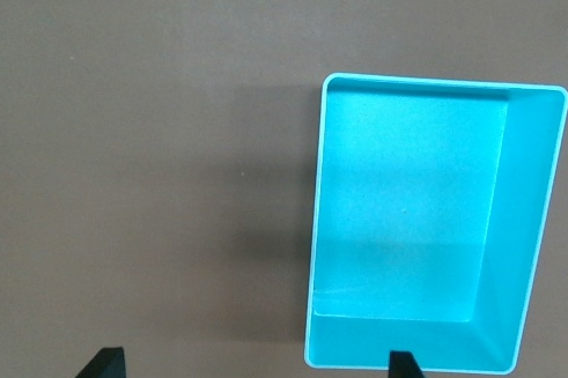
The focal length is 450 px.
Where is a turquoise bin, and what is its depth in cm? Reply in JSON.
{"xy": [435, 169], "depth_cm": 54.8}
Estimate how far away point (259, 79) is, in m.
0.521
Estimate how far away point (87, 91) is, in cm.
52.3
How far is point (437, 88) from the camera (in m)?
0.496
